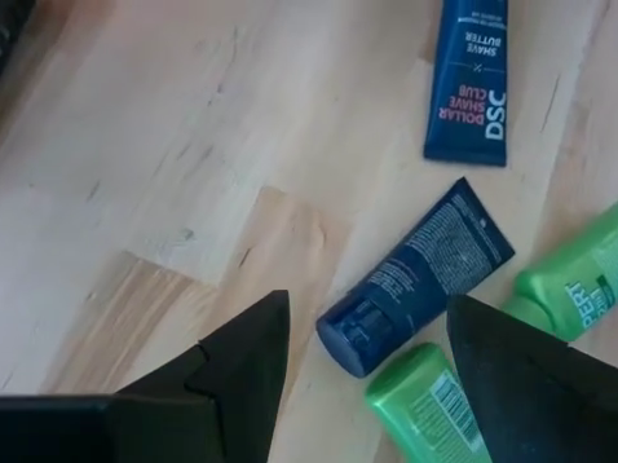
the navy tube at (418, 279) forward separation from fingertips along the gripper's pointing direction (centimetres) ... 5.2
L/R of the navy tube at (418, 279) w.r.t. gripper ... right
